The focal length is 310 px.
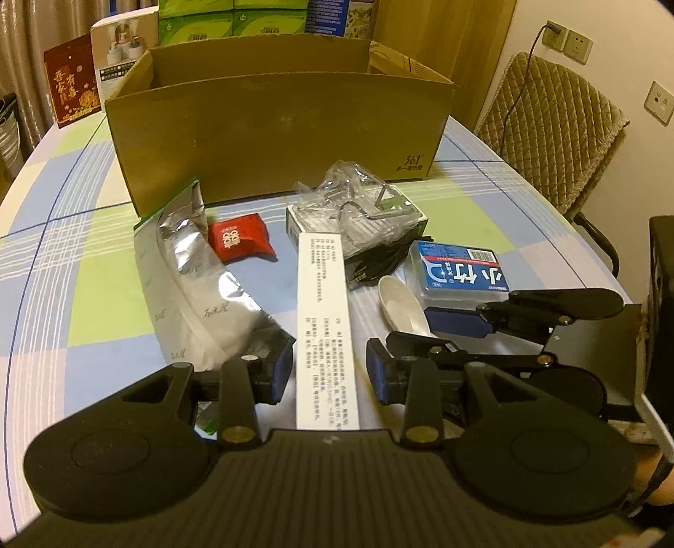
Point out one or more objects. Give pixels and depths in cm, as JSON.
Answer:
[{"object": "silver foil bag", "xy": [202, 287], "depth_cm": 16.4}, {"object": "open cardboard box", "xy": [274, 127], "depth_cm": 25.3}, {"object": "checked tablecloth", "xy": [105, 261], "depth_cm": 23.6}, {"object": "spoon", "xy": [398, 302], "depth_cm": 22.4}, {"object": "red packet", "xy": [240, 245], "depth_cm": 24.5}, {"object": "chair", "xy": [548, 127], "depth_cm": 67.4}]

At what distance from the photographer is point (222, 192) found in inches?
11.37

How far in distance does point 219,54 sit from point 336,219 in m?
0.32

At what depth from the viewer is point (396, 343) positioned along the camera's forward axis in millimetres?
189

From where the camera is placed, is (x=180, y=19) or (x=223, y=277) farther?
(x=180, y=19)

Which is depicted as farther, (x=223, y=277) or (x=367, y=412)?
(x=367, y=412)

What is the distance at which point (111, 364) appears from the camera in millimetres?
178

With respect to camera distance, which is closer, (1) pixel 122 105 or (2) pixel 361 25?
(1) pixel 122 105

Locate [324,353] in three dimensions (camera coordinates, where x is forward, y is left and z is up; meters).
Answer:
(0.126, 0.003, -0.035)

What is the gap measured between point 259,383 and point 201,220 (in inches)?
5.48

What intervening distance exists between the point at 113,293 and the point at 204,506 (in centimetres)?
24.2

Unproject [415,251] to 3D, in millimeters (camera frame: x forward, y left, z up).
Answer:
(245, -66, 14)

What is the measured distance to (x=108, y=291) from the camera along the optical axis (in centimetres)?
21.8

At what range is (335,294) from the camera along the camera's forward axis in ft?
0.48

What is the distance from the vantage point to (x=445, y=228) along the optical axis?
12.58 inches

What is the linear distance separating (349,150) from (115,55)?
1.563ft

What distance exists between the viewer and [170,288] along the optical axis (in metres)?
0.17

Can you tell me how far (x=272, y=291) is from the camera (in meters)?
0.24
